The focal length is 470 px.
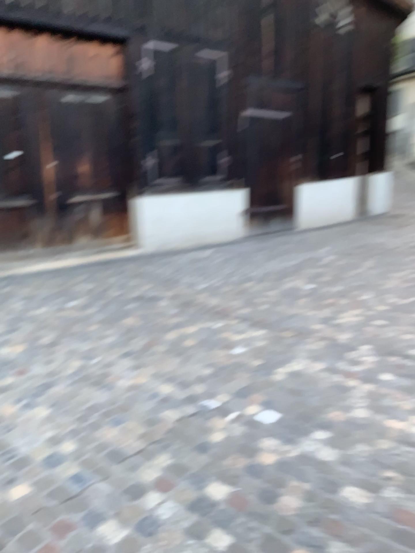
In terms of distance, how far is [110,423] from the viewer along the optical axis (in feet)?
7.82

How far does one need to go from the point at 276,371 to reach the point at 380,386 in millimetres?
605

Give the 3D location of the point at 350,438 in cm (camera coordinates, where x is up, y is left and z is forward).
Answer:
(-79, -68, 219)

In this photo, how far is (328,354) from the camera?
312cm

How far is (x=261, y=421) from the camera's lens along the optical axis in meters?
2.35

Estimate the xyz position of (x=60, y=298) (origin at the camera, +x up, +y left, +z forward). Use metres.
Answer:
(-0.28, 1.45, 4.62)

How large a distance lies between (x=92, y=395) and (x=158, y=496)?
941 millimetres

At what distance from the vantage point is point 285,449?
83.8 inches

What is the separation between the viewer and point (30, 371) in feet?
9.82

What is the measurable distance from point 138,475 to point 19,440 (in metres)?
0.68

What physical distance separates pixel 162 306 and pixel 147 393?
162 centimetres

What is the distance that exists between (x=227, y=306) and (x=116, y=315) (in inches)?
38.7

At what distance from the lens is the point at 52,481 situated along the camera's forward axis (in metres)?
1.98

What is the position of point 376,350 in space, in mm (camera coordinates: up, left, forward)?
(-541, -1153, 3166)

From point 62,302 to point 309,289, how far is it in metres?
2.44

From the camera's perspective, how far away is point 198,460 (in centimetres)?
208

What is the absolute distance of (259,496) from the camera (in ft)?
6.05

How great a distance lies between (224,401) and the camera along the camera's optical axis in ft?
8.38
